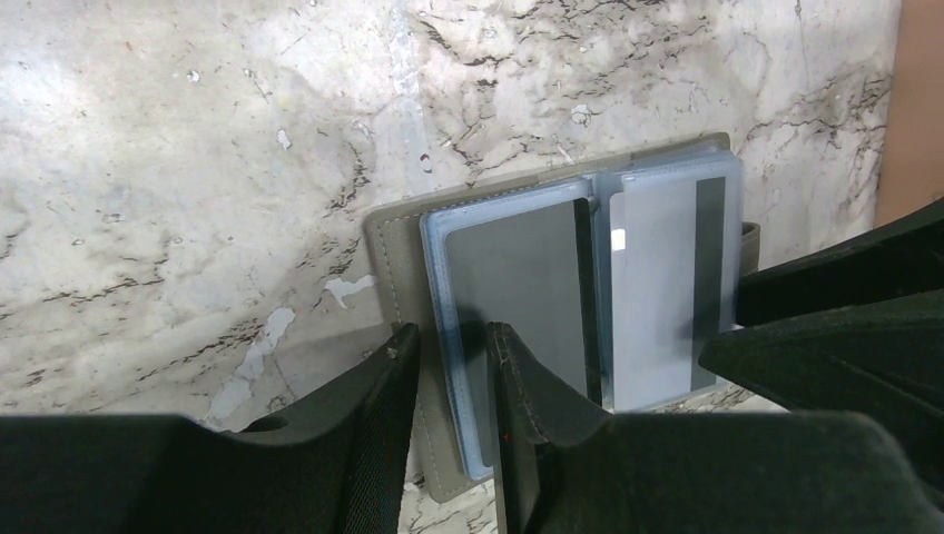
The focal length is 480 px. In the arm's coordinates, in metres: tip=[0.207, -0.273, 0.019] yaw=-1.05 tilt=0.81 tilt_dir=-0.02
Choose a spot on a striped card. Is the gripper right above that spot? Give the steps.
Striped card: at (662, 289)
Where the gripper would land: (446, 328)
Error right in the picture ≈ 0.084 m
Error up in the picture ≈ 0.005 m
Picture right, in the arm's axes = (cos(yaw), sin(yaw)) = (cos(-1.05), sin(-1.05)) = (0.498, -0.867)
Picture up, in the arm's axes = (-sin(yaw), cos(yaw)) = (0.867, 0.498)
Move = error right × picture right + error up × picture up = 0.084 × (0.498, -0.867) + 0.005 × (0.867, 0.498) = (0.046, -0.070) m
Goal = tip + move = (0.207, -0.273) + (0.046, -0.070) = (0.253, -0.343) m
Distance to move = √(0.046² + (-0.070)²) = 0.084 m
Lined up (within 0.02 m)? 0.084 ≥ 0.02, so no
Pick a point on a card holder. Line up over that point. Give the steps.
Card holder: at (392, 256)
Where the gripper would land: (446, 328)
Error right in the picture ≈ -0.015 m
Error up in the picture ≈ 0.024 m
Picture right, in the arm's axes = (cos(yaw), sin(yaw)) = (cos(-1.05), sin(-1.05)) = (0.498, -0.867)
Picture up, in the arm's axes = (-sin(yaw), cos(yaw)) = (0.867, 0.498)
Move = error right × picture right + error up × picture up = -0.015 × (0.498, -0.867) + 0.024 × (0.867, 0.498) = (0.013, 0.025) m
Goal = tip + move = (0.207, -0.273) + (0.013, 0.025) = (0.220, -0.248) m
Distance to move = √(0.013² + 0.025²) = 0.028 m
Lined up before the move (within 0.02 m)? 0.028 ≥ 0.02, so no
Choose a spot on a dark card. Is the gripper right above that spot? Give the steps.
Dark card: at (518, 295)
Where the gripper would land: (446, 328)
Error right in the picture ≈ 0.026 m
Error up in the picture ≈ 0.008 m
Picture right, in the arm's axes = (cos(yaw), sin(yaw)) = (cos(-1.05), sin(-1.05)) = (0.498, -0.867)
Picture up, in the arm's axes = (-sin(yaw), cos(yaw)) = (0.867, 0.498)
Move = error right × picture right + error up × picture up = 0.026 × (0.498, -0.867) + 0.008 × (0.867, 0.498) = (0.020, -0.019) m
Goal = tip + move = (0.207, -0.273) + (0.020, -0.019) = (0.227, -0.292) m
Distance to move = √(0.020² + (-0.019)²) = 0.028 m
Lined up (within 0.02 m)? 0.028 ≥ 0.02, so no
